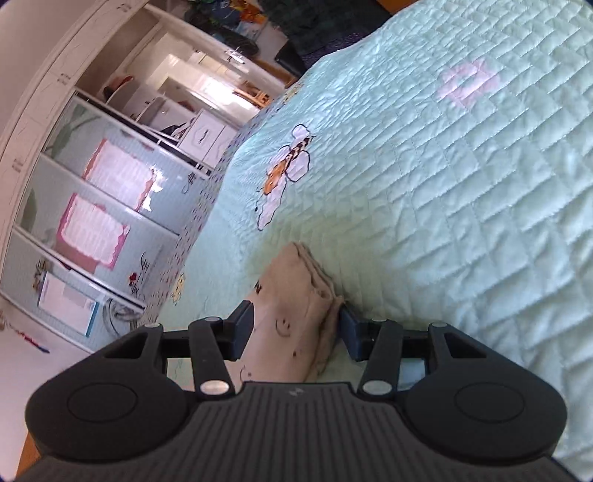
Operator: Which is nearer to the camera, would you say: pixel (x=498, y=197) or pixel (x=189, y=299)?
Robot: pixel (x=498, y=197)
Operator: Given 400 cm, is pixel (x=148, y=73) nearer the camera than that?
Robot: yes
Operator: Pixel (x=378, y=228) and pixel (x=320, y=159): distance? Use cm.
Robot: 12.8 cm
